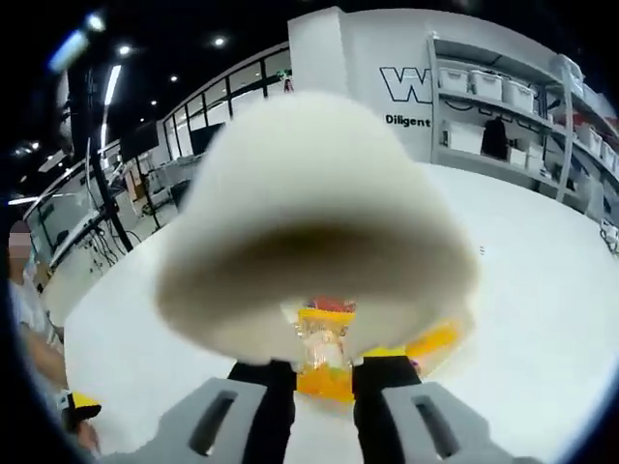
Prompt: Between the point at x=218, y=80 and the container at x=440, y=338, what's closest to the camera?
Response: container at x=440, y=338

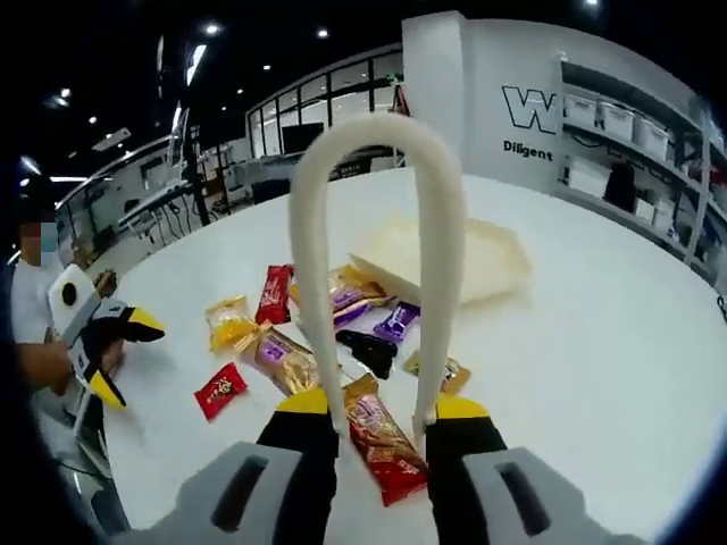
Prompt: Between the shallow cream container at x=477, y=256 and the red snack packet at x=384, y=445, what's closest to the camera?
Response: red snack packet

